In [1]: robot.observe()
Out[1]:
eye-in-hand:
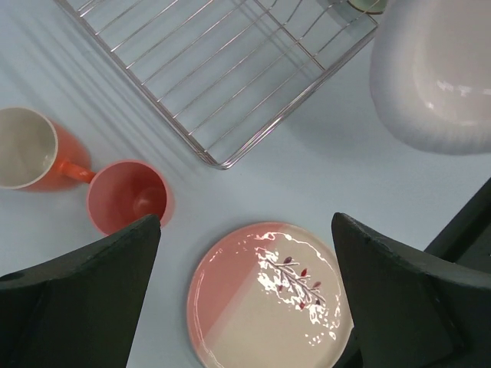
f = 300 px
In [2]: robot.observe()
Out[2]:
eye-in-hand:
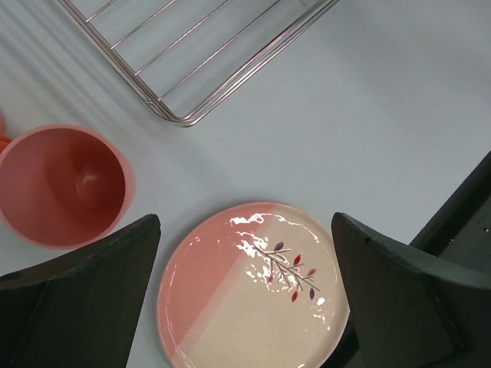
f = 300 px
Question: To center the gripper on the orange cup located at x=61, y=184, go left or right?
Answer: left

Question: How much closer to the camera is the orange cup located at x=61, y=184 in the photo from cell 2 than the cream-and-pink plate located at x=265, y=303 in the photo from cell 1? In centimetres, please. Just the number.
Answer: 12.0

